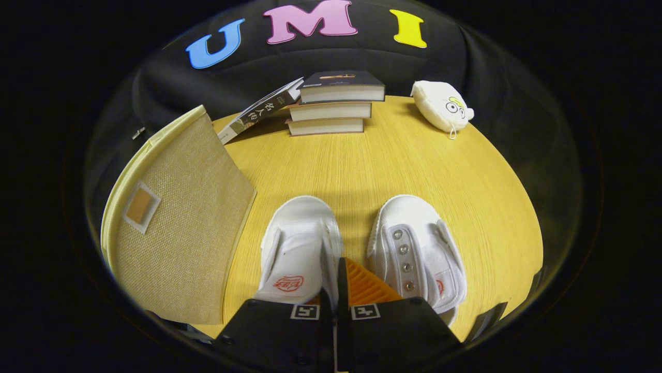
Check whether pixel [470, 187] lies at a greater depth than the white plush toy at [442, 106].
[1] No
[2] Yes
1
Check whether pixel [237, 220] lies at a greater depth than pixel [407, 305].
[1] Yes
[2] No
1
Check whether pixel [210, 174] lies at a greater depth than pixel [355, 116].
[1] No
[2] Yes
1
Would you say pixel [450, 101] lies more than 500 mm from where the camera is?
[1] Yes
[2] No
2
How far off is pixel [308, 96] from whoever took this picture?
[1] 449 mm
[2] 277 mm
2
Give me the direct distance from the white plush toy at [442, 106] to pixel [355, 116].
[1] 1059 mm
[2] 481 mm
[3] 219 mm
3
